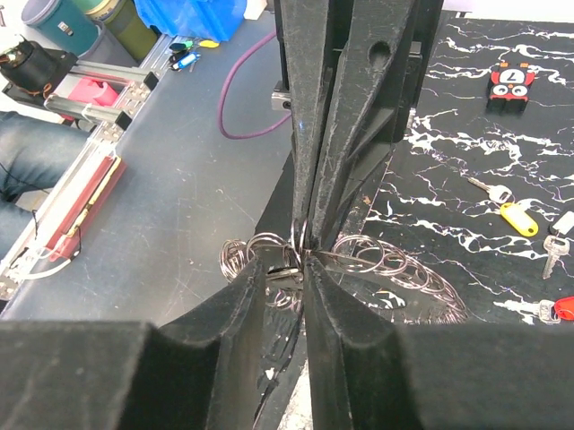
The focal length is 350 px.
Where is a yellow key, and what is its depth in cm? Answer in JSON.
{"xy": [513, 212], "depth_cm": 42.9}
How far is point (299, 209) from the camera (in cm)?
14.5
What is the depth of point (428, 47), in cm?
16.0
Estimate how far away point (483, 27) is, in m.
0.56
